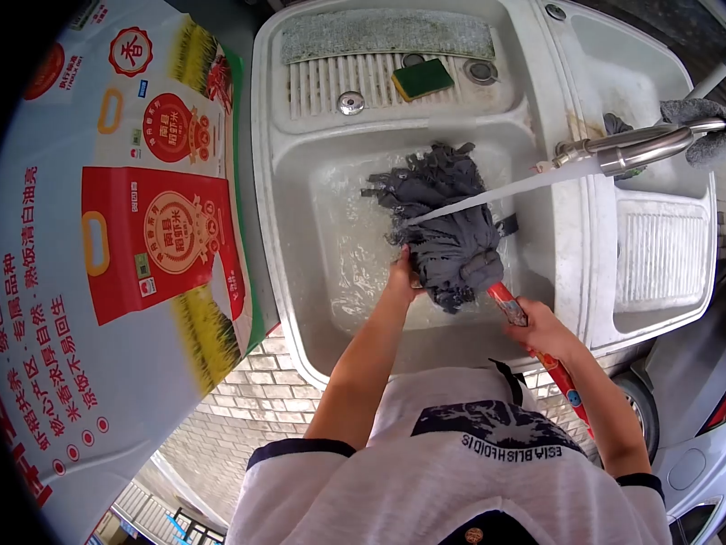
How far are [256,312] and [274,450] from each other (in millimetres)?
231

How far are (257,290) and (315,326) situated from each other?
151 millimetres

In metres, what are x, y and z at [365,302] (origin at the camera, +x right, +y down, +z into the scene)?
(0.005, 0.066, 0.620)

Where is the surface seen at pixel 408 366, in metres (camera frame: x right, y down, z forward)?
(0.081, 0.174, 0.494)

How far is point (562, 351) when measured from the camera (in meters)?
0.297

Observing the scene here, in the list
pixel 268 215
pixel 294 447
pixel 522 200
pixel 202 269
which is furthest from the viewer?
pixel 522 200

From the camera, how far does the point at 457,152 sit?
1.750ft

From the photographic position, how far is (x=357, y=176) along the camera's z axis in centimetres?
58.5

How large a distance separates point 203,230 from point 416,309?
48.4 centimetres

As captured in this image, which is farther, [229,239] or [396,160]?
[396,160]

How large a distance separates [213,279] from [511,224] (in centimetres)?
56.6

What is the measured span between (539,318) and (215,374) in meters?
0.434

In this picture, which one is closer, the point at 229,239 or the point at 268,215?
the point at 229,239

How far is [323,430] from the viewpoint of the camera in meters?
0.266

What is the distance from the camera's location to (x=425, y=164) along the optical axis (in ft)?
1.798

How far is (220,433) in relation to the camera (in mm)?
1568

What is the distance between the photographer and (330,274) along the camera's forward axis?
0.634 m

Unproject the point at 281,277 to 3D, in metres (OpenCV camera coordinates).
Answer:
(-0.140, 0.007, 0.466)

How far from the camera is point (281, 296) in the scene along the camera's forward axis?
1.549 ft

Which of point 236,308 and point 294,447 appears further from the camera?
point 236,308

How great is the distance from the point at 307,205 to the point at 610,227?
0.596m

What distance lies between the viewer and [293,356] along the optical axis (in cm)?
49.6

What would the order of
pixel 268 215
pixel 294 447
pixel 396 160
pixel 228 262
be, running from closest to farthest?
pixel 294 447 → pixel 228 262 → pixel 268 215 → pixel 396 160
